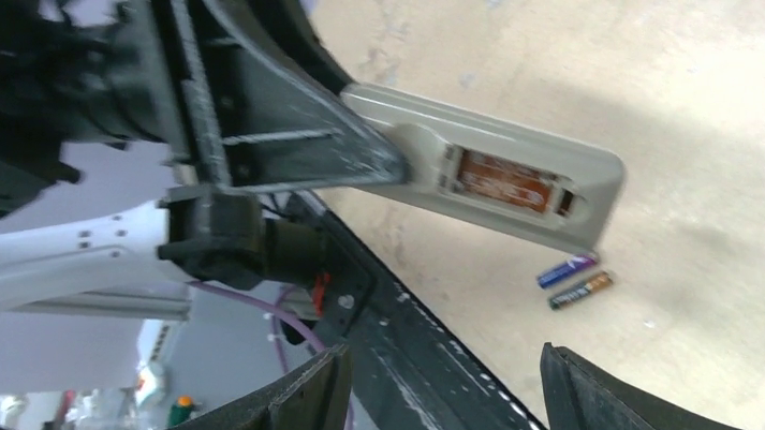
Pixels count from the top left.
<question>How far does the battery seen at column 600, row 281 sit from the gripper fingertips?
a. 11.4 in
b. 6.7 in</question>
<answer>b</answer>
